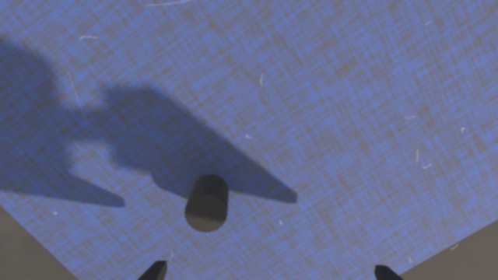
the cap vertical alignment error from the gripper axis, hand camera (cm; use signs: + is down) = -2.5
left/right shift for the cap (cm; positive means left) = +2.8
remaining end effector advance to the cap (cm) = 1.0
